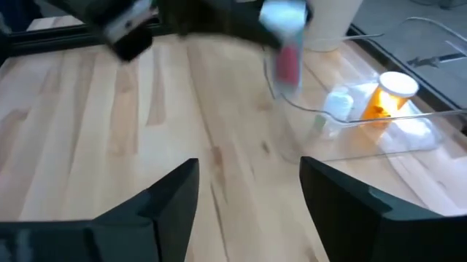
Would you say the orange bottle at [386, 94] is less than 400 millimeters from the gripper's fingertips? Return a boolean.
=> true
